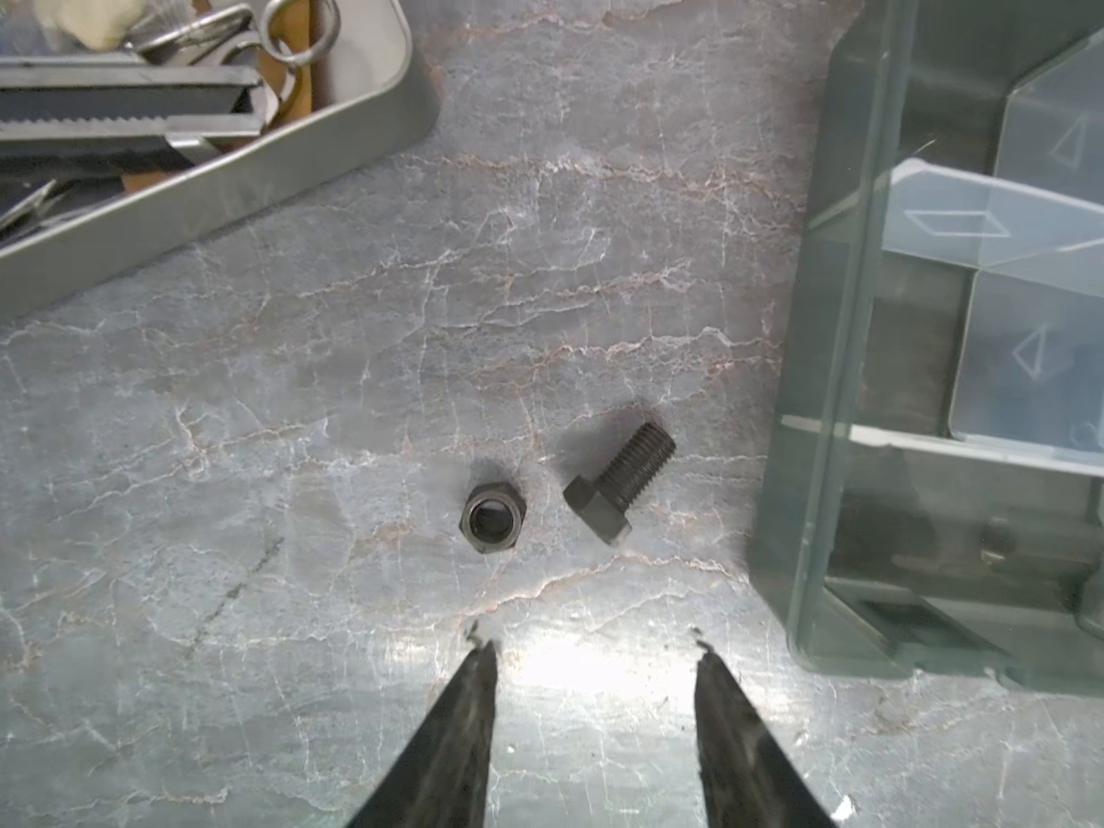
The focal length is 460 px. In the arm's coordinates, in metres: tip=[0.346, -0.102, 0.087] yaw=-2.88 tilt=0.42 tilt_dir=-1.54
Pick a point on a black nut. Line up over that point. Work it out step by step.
Black nut: pixel (495, 507)
Spot straight below the gripper: (568, 541)
Offset right in the image ~ -0.026 m
Offset up in the image ~ 0.014 m
Image right, in the arm's axes = (cos(yaw), sin(yaw)) = (cos(-2.88), sin(-2.88)) = (-0.966, -0.259)
Image up, in the arm's axes = (-sin(yaw), cos(yaw)) = (0.259, -0.966)
Move = offset right * image right + offset up * image up = -0.026 * (-0.966, -0.259) + 0.014 * (0.259, -0.966) = (0.029, -0.007) m
New position = tip + move = (0.346, -0.102) + (0.029, -0.007) = (0.375, -0.109) m
Distance to move = sqrt(0.029**2 + (-0.007)**2) = 0.030 m
Already lined up (within 0.02 m)? 0.030 >= 0.02, so no
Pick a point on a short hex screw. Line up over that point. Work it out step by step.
Short hex screw: pixel (601, 501)
Spot straight below the gripper: (568, 541)
Offset right in the image ~ 0.009 m
Offset up in the image ~ 0.019 m
Image right, in the arm's axes = (cos(yaw), sin(yaw)) = (cos(-2.88), sin(-2.88)) = (-0.966, -0.259)
Image up, in the arm's axes = (-sin(yaw), cos(yaw)) = (0.259, -0.966)
Move = offset right * image right + offset up * image up = 0.009 * (-0.966, -0.259) + 0.019 * (0.259, -0.966) = (-0.004, -0.021) m
New position = tip + move = (0.346, -0.102) + (-0.004, -0.021) = (0.342, -0.123) m
Distance to move = sqrt((-0.004)**2 + (-0.021)**2) = 0.021 m
Already lined up (within 0.02 m)? 0.021 >= 0.02, so no
